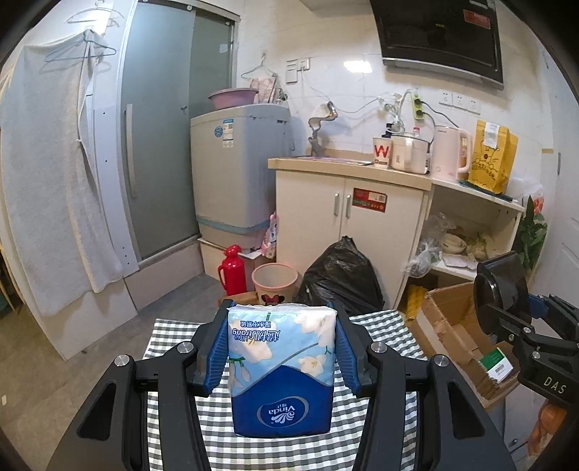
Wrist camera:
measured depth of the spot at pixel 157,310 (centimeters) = 117
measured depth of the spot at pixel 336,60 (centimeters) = 96
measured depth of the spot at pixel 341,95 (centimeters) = 105
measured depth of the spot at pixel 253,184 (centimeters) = 107
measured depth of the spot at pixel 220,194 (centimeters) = 115
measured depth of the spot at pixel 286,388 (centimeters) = 9
